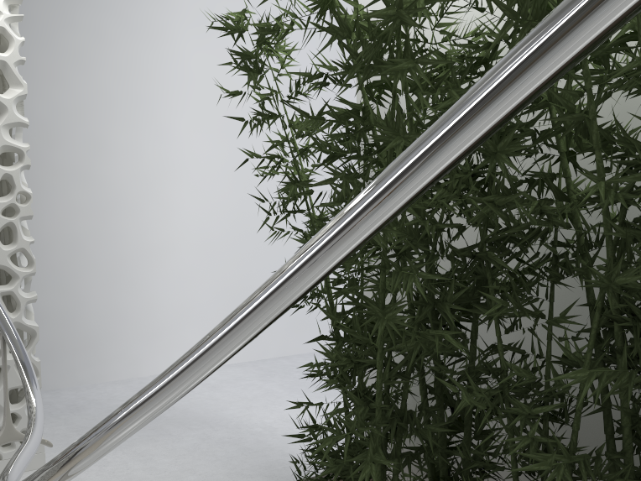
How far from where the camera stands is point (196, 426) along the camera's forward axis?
5599 mm

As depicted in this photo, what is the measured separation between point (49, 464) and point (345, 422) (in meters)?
1.30

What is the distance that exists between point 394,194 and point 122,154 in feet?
21.9

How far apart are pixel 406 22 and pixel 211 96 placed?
5.80 meters

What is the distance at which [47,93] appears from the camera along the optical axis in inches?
271

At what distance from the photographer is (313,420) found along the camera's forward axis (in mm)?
3134

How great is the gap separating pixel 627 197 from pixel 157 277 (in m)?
5.87

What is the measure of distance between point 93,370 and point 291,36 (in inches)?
163

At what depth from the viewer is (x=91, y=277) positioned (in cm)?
713

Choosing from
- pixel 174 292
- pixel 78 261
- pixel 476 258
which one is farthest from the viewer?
pixel 174 292

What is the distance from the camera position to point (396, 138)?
2.27 meters

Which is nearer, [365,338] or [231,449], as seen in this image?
[365,338]

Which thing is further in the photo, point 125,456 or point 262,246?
point 262,246

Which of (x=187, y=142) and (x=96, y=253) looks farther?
(x=187, y=142)

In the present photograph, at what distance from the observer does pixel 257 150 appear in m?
8.11

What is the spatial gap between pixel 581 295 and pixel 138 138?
5.21 metres

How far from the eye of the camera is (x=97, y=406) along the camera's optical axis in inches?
246

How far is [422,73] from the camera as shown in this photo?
7.33ft

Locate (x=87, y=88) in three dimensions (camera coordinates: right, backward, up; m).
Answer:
(-2.21, -7.10, 1.44)

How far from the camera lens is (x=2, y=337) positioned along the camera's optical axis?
3.26 m

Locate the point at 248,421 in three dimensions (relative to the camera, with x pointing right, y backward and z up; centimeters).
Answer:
(-55, -568, -139)

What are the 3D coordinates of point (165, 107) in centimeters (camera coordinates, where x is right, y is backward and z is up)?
(-156, -753, 134)

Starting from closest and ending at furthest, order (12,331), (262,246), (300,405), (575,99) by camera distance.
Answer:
(575,99) < (12,331) < (300,405) < (262,246)
